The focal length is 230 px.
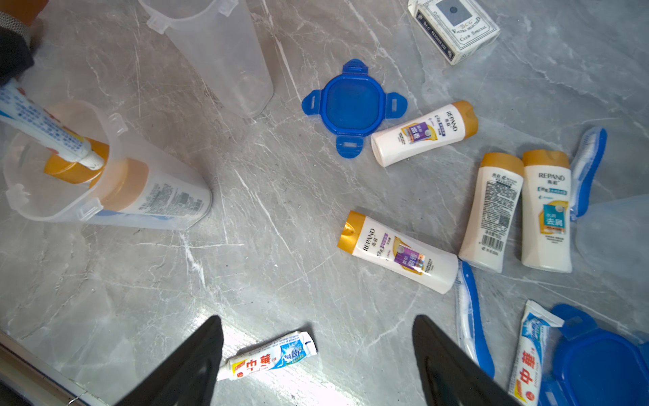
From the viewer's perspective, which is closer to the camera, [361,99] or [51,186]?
[51,186]

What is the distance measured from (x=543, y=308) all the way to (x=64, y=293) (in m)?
0.542

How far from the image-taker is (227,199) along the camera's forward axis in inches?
11.29

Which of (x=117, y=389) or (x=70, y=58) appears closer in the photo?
(x=117, y=389)

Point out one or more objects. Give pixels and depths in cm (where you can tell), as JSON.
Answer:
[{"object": "cup", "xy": [88, 210], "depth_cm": 15.0}, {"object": "lid", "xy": [352, 105], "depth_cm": 29.4}, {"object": "toothpaste tube", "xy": [46, 126]}]

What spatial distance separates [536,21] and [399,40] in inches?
7.19

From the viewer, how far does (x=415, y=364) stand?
23.4 cm

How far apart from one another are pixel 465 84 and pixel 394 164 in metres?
0.139

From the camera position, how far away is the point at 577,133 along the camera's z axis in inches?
10.65

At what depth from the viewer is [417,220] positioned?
0.264 meters

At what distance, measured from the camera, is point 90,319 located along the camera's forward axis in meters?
0.269

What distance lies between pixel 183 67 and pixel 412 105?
0.329 meters

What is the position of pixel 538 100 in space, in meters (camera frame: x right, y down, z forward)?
(0.275, -0.113, 0.283)

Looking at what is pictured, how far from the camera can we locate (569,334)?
0.221 metres

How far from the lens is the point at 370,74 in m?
0.308

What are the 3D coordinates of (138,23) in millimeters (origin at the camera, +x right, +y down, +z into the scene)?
(-282, -256, 358)

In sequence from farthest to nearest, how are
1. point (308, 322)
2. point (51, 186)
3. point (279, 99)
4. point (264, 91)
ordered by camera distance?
1. point (279, 99)
2. point (264, 91)
3. point (308, 322)
4. point (51, 186)

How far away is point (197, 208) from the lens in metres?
0.260
